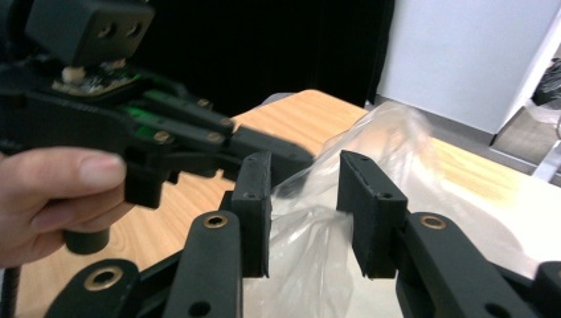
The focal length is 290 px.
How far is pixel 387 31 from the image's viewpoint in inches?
65.41

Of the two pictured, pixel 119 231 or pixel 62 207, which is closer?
pixel 62 207

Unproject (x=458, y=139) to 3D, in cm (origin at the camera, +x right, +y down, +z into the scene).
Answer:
(102.1, -10.7, 163.3)

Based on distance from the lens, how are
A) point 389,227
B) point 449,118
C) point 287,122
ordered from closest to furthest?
point 389,227 → point 287,122 → point 449,118

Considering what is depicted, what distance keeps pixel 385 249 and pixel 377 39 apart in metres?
1.758

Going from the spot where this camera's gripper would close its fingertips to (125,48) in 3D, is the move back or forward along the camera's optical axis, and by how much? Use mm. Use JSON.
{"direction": "forward", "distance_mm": 40}

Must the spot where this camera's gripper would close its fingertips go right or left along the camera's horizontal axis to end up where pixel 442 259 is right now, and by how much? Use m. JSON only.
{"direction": "right", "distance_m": 0.023}

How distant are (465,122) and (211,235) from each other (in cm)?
195.3

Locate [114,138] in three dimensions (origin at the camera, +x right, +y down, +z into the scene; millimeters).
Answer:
(-73, -9, 126)

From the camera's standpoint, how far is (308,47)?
1474 millimetres

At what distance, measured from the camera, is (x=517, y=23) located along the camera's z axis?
1313mm

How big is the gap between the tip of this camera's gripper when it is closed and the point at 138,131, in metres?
0.076

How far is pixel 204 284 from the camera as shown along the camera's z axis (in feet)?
0.159

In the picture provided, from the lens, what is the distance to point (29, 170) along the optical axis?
0.120 m

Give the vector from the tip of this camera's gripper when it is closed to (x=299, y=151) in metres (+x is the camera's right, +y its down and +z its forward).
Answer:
(0.002, -0.010, 0.050)

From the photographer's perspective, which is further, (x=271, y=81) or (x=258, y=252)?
(x=271, y=81)

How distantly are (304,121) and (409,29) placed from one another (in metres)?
1.421

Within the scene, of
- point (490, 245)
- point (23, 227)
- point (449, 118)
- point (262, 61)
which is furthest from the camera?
point (449, 118)

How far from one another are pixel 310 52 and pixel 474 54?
85.0 centimetres

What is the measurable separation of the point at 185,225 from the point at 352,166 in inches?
12.08

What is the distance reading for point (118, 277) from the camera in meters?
0.053

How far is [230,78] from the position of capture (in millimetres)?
1332

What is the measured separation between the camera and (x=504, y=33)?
1.361m

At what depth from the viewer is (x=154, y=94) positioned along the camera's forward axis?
152 millimetres

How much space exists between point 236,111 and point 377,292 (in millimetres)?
1235

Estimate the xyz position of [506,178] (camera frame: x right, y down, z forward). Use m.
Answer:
(0.334, 0.029, 0.421)

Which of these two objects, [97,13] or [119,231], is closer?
[97,13]
